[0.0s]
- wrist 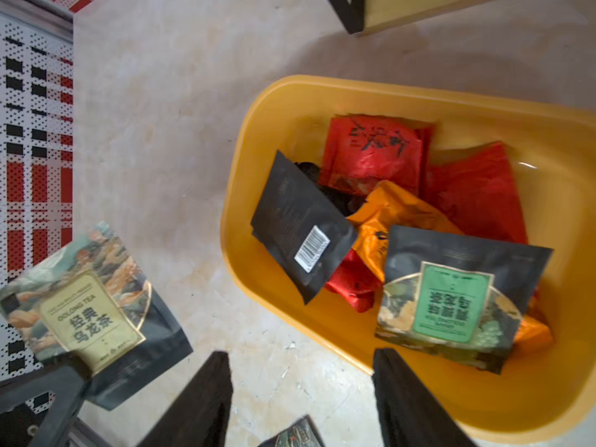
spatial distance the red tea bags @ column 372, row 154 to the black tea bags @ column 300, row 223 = 73 millimetres.
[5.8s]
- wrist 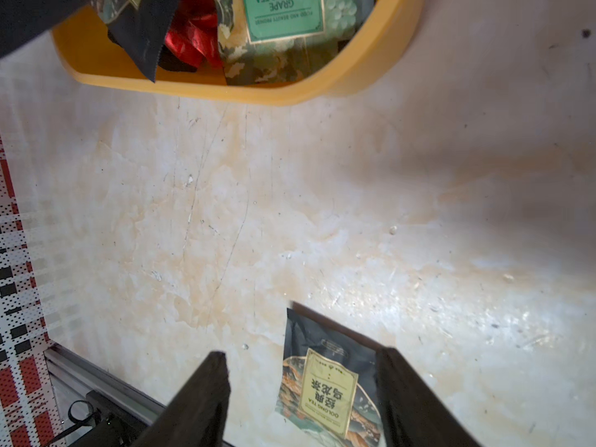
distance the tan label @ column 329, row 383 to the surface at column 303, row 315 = 46 millimetres.
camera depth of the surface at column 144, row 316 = 326 millimetres.
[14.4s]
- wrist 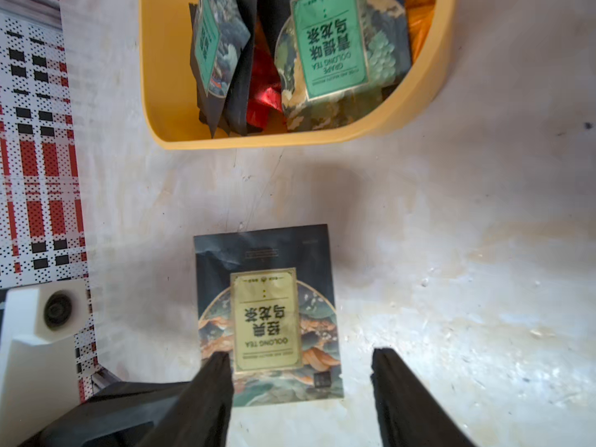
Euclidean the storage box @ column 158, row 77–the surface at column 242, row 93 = 127 millimetres.
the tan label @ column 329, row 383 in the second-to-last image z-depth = 197 millimetres.
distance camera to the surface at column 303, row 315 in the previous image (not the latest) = 203 millimetres.
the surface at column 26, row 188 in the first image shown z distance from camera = 519 millimetres.
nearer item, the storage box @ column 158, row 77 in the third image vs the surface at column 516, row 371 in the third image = The surface at column 516, row 371 in the third image.
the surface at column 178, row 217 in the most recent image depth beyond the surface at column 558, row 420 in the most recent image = 205 millimetres.
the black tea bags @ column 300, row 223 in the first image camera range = 218 millimetres.
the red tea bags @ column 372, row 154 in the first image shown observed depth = 208 millimetres.
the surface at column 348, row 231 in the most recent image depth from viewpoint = 205 millimetres.
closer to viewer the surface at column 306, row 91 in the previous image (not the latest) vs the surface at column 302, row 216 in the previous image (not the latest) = The surface at column 306, row 91 in the previous image (not the latest).
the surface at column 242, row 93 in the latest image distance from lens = 170 millimetres.
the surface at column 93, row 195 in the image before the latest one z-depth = 341 millimetres.
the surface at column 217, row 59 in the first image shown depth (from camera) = 334 millimetres.
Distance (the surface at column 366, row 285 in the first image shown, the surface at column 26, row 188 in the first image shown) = 651 millimetres.
